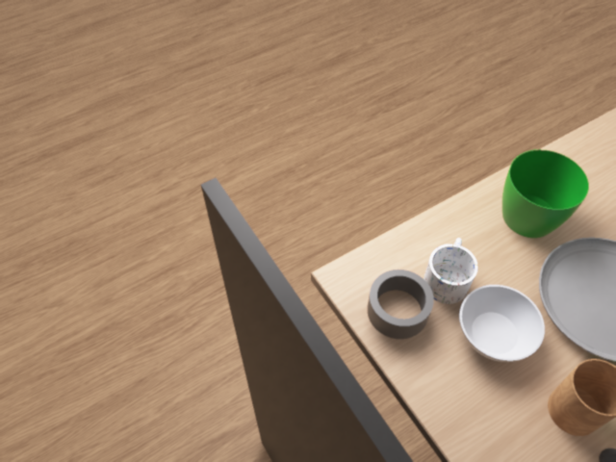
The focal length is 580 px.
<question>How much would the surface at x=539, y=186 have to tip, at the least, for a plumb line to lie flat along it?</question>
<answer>roughly 14 degrees</answer>
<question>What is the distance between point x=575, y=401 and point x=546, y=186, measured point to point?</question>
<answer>roughly 16.7 in</answer>
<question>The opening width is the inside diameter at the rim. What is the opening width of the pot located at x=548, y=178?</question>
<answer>roughly 5.0 in</answer>
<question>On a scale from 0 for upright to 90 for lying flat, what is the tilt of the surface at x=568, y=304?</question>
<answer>roughly 90 degrees</answer>
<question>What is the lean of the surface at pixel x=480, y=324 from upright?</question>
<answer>roughly 90 degrees</answer>
